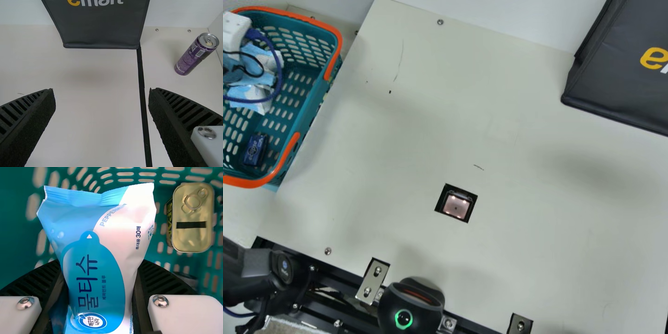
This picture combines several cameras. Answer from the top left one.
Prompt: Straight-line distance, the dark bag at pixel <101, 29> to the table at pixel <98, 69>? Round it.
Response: 14 cm

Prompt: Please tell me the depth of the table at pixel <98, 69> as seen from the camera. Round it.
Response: 50 cm

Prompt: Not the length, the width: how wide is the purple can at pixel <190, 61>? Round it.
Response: 6 cm

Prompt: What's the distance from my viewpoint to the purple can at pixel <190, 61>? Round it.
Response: 42 cm

